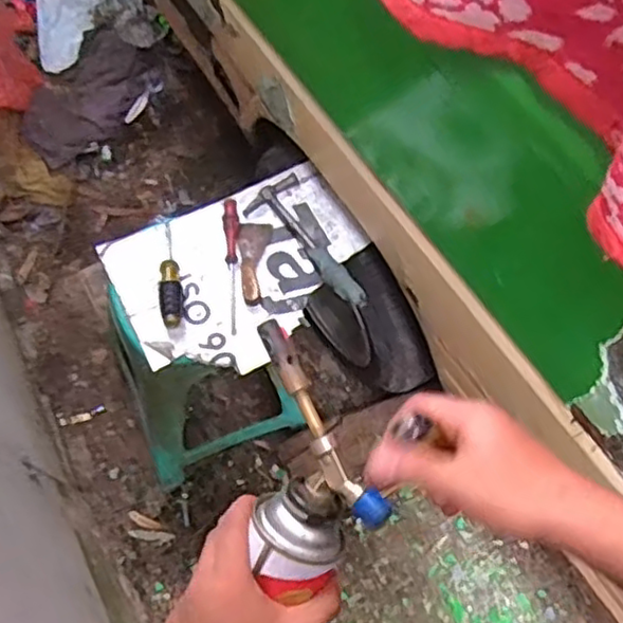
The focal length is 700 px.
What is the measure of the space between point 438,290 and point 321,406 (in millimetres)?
598

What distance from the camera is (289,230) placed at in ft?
3.62

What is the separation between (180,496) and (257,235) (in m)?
0.57

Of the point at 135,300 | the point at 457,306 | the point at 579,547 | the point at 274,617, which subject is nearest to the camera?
the point at 579,547

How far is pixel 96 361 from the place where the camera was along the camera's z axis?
148.8cm

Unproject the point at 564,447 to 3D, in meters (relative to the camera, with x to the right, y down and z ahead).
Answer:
(0.302, 0.163, 0.828)

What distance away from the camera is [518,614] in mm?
1271

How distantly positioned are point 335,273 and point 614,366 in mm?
469

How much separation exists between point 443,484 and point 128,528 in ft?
3.51

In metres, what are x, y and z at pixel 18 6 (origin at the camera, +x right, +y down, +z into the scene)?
(-0.666, -0.692, 1.652)

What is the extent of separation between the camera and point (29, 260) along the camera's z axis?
153.8cm

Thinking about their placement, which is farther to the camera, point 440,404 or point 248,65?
point 248,65

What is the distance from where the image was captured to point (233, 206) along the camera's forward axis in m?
1.10

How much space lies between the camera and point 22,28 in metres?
1.61

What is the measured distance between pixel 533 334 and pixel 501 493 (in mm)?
410

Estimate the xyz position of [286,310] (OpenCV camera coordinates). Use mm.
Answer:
(-37, -1, 1046)

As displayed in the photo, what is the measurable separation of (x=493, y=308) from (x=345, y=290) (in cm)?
27.8

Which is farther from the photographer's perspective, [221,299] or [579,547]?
[221,299]

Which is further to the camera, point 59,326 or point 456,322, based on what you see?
point 59,326

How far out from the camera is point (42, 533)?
0.97 m

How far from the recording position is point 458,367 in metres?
1.01

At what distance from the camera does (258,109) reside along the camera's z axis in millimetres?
1176

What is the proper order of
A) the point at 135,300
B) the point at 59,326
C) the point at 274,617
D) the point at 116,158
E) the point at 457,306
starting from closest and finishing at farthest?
the point at 274,617
the point at 457,306
the point at 135,300
the point at 59,326
the point at 116,158
